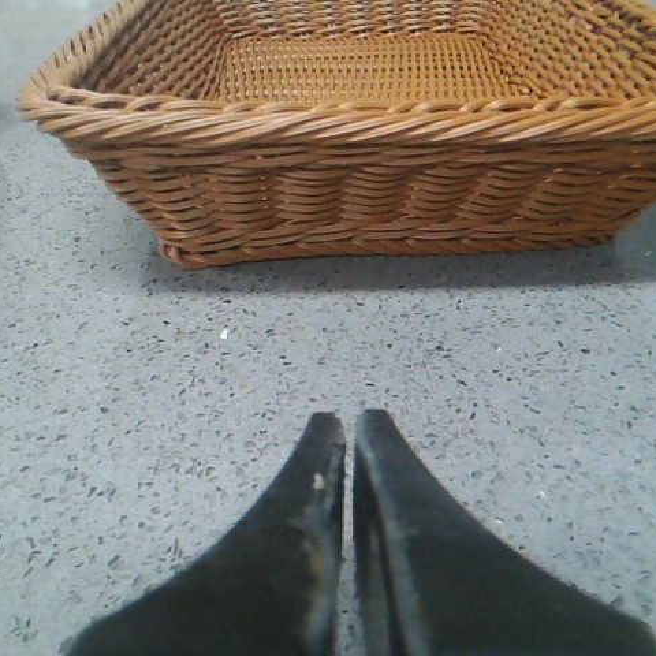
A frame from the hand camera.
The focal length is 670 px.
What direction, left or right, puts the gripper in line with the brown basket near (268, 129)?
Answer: Left.
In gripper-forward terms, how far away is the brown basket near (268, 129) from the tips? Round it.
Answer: About 0.09 metres.
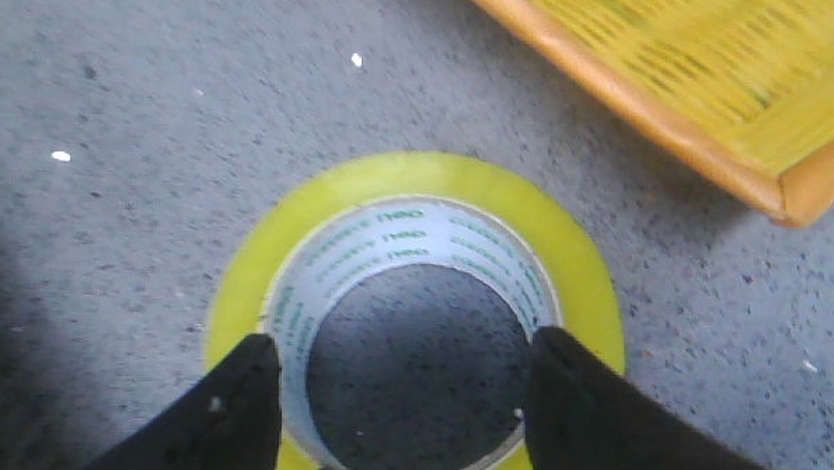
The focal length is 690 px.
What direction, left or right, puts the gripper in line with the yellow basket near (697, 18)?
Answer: Right.
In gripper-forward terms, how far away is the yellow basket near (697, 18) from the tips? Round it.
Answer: About 0.17 metres.
